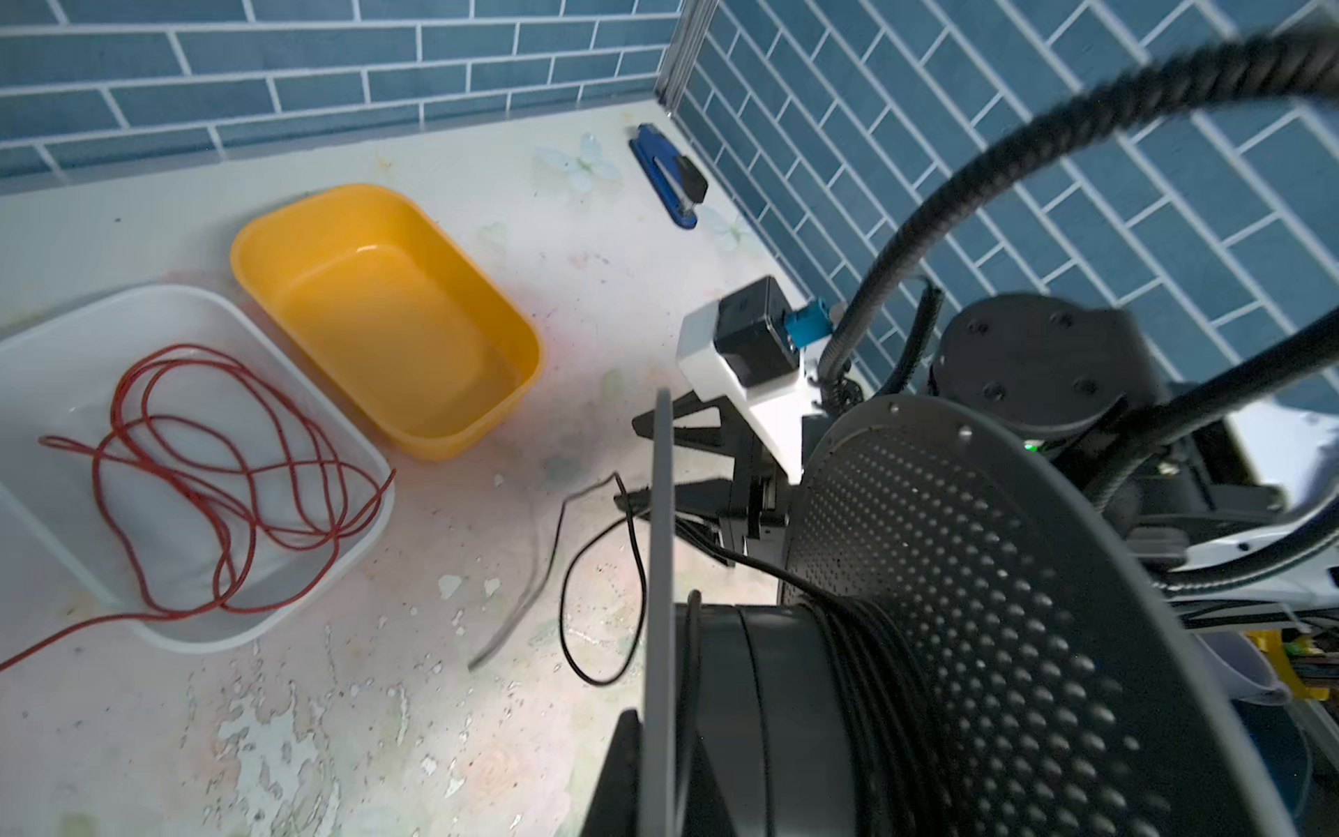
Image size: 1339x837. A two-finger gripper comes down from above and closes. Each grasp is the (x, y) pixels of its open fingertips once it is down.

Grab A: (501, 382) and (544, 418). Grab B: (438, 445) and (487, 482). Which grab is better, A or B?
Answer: A

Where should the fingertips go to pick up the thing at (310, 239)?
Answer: [[499, 391], [538, 416]]

